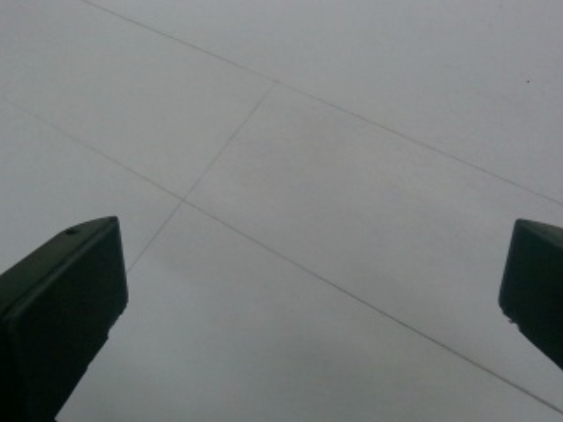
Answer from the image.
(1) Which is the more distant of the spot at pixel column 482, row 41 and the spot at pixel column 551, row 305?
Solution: spot at pixel column 482, row 41
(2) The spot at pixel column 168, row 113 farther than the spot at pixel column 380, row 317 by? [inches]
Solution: 2.1
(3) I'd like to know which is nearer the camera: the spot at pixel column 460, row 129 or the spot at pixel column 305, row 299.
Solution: spot at pixel column 305, row 299
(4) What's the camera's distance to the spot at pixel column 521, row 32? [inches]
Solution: 9.5
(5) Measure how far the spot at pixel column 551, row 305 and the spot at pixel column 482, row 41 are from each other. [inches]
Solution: 8.5
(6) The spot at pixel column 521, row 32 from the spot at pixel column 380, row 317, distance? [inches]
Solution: 8.1
